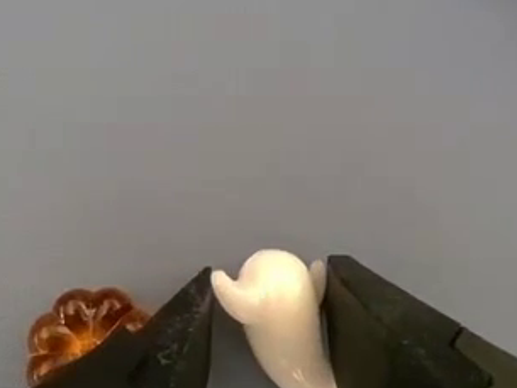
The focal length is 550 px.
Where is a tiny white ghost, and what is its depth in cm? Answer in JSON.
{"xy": [272, 299], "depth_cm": 9.9}
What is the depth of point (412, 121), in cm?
12.9
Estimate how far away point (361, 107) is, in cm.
12.9
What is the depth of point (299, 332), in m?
0.10
